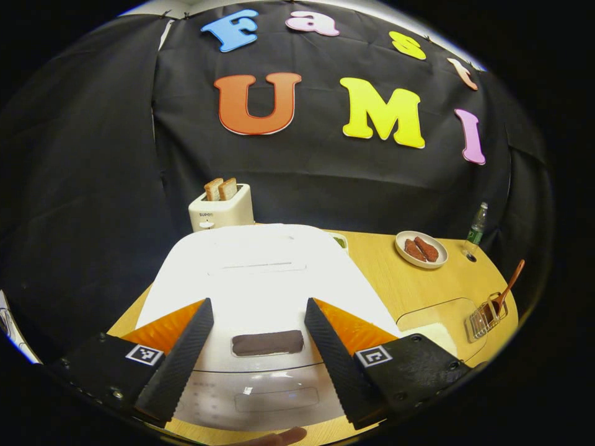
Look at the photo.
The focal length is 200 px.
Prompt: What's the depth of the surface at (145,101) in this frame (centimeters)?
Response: 43.5cm

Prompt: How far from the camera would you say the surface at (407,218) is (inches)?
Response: 29.4in

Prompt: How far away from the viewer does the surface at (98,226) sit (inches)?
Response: 16.1in

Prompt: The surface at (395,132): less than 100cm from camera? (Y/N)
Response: Y

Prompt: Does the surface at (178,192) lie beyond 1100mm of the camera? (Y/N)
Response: N

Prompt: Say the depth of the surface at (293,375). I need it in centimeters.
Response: 9.3cm

